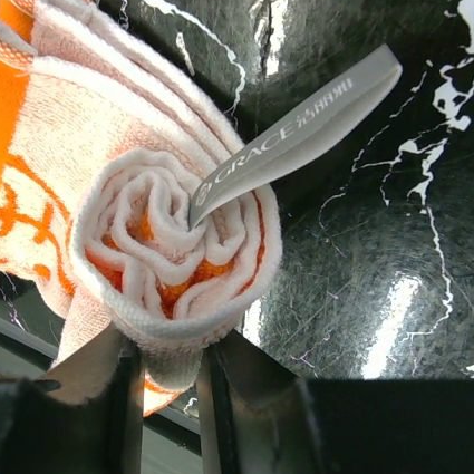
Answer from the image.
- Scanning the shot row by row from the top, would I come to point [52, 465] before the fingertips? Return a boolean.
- False.
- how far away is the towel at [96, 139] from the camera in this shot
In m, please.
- Approximately 0.130 m.
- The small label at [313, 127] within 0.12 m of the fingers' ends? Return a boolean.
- True
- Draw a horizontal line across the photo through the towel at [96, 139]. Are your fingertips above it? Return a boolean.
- False.
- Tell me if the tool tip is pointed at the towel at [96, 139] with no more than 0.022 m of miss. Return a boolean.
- False
